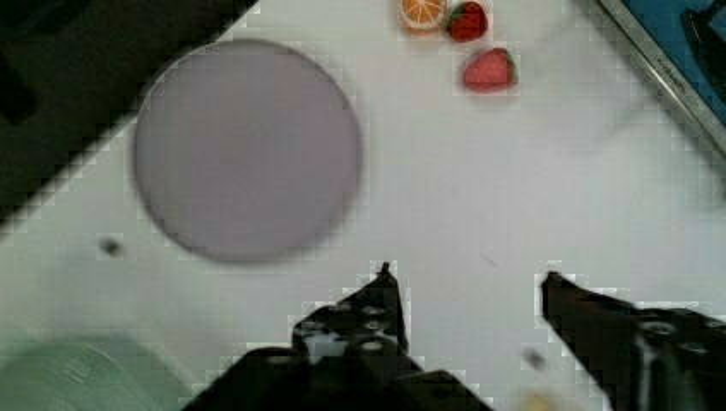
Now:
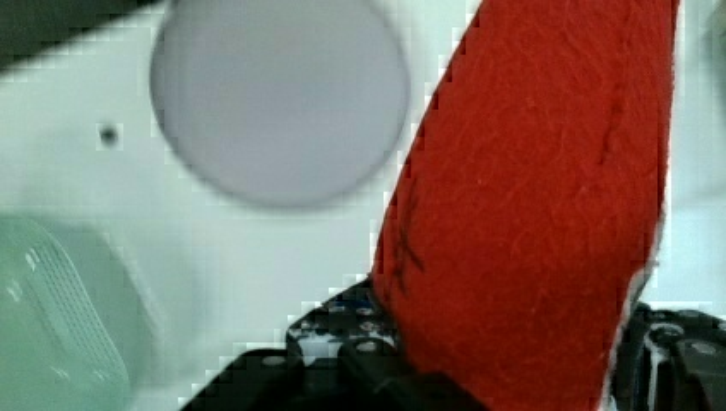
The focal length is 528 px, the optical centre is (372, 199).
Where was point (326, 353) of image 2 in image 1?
moved
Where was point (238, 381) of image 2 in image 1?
on the gripper
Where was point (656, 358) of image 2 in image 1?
moved
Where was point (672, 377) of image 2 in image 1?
on the gripper
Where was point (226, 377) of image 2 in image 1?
on the gripper
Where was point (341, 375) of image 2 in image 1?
on the gripper
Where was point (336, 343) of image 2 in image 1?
moved
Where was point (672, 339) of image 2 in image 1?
on the gripper
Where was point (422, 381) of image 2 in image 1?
on the gripper
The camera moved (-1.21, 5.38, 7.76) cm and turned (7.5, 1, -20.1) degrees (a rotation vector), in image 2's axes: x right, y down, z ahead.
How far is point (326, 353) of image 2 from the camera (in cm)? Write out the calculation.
Match in image 1: it moved, so can't triangulate
Estimated depth ≈ 10.7 cm
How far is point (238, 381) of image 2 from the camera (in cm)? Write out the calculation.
Match in image 1: it moves with the camera, so can't triangulate
Estimated depth ≈ 9.5 cm
